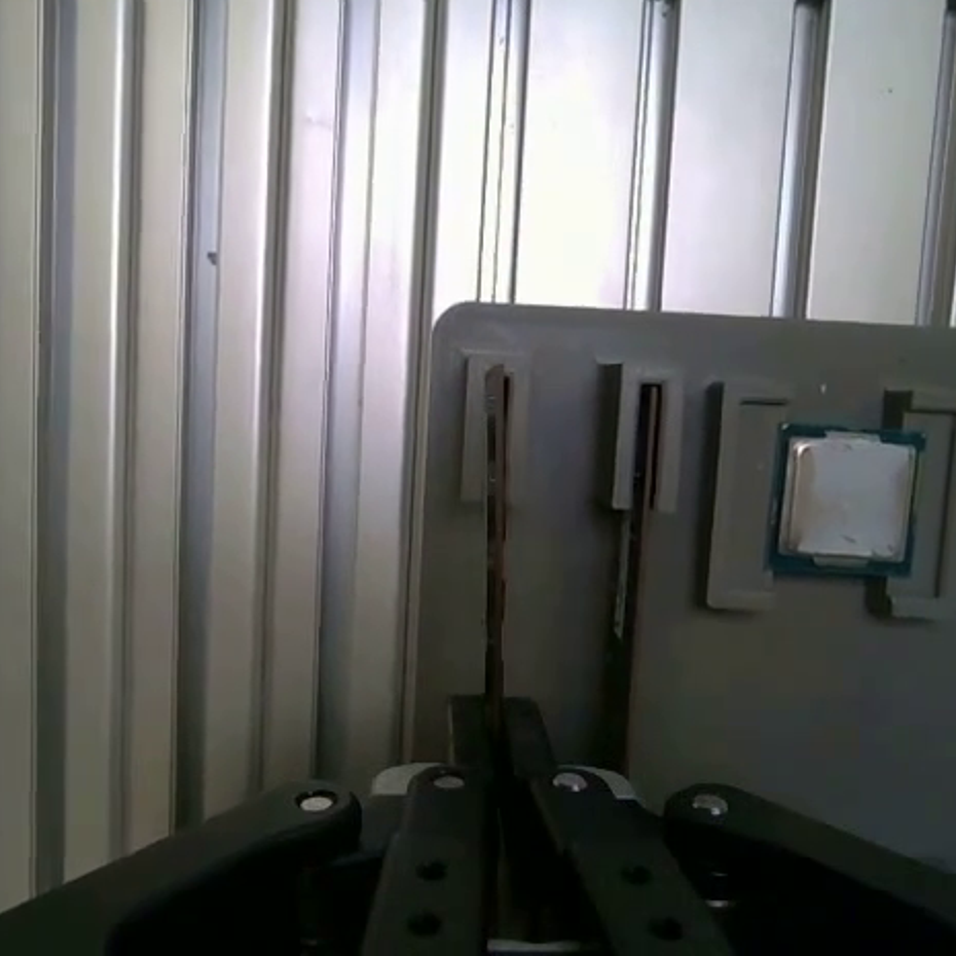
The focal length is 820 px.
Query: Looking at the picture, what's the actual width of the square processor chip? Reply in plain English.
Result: About 1.4in.
